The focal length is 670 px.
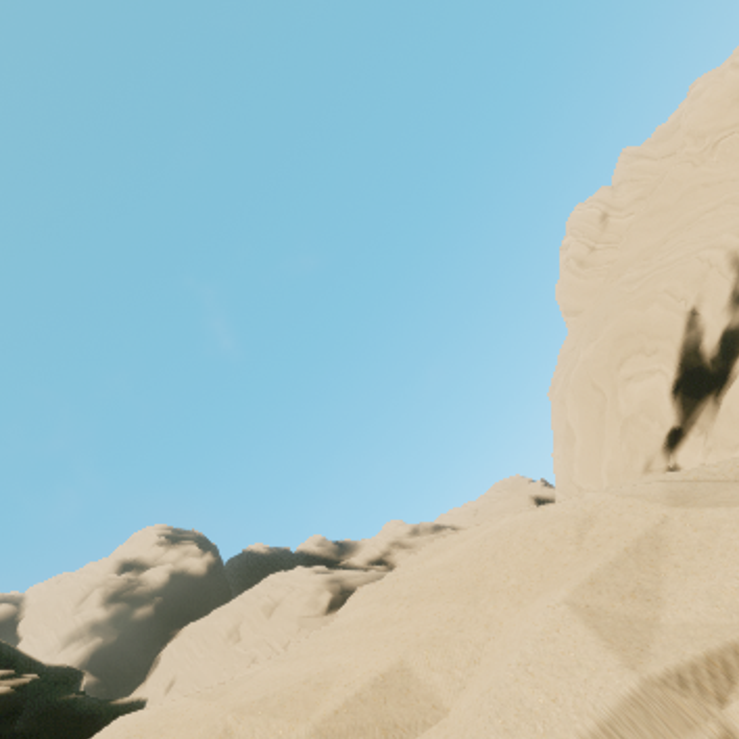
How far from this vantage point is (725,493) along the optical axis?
2149 mm

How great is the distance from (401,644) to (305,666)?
20.0 inches

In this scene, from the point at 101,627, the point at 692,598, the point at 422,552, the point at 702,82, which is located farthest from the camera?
the point at 101,627

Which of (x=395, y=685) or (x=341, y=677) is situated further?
(x=341, y=677)

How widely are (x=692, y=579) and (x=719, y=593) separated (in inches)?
4.6

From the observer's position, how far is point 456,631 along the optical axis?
2.12 meters

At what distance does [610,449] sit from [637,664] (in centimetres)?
3602

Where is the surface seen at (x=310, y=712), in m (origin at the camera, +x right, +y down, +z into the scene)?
(-0.19, 1.10, 2.01)

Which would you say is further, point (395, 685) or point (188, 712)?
point (188, 712)

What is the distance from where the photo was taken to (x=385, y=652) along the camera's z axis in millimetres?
2178

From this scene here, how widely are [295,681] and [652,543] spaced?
4.22 feet

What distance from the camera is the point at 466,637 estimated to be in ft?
6.74

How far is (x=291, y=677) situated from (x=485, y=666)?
84 centimetres

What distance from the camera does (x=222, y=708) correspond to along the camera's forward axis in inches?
88.5

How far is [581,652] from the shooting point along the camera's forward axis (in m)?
1.62

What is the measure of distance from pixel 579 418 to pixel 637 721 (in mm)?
39073

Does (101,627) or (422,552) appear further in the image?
(101,627)

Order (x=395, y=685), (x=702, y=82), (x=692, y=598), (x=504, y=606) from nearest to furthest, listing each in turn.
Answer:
(x=692, y=598), (x=395, y=685), (x=504, y=606), (x=702, y=82)

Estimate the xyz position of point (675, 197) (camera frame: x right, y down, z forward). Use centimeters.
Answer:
(1985, -1078, 4513)

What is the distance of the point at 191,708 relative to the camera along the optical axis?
97.9 inches

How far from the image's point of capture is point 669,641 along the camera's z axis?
157cm

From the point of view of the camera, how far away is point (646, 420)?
32980mm

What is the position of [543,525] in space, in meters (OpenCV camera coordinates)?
(0.65, 0.59, 2.43)
